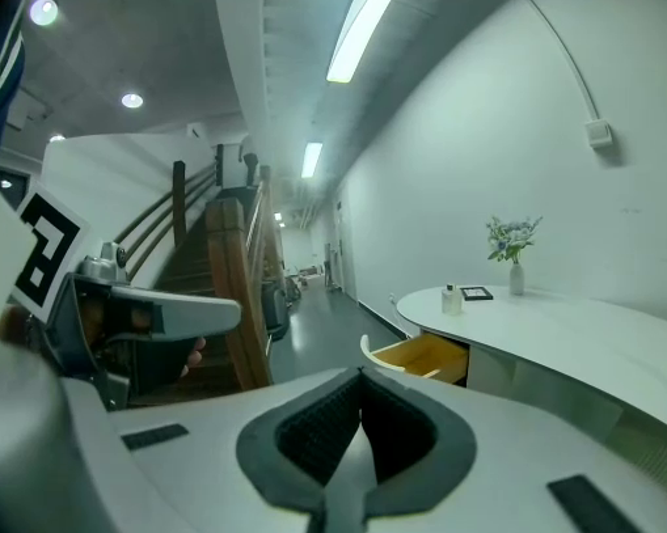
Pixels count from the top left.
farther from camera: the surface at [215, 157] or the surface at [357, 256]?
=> surface at [215, 157]
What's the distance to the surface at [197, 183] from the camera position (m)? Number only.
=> 3.15
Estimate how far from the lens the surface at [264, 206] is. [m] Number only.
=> 2.50
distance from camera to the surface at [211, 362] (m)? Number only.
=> 1.29
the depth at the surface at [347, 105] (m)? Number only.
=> 1.87
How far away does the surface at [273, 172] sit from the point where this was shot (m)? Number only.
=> 3.20
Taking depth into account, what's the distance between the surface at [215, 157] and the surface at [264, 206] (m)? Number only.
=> 2.97
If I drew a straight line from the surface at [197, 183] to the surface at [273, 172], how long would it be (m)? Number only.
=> 1.43
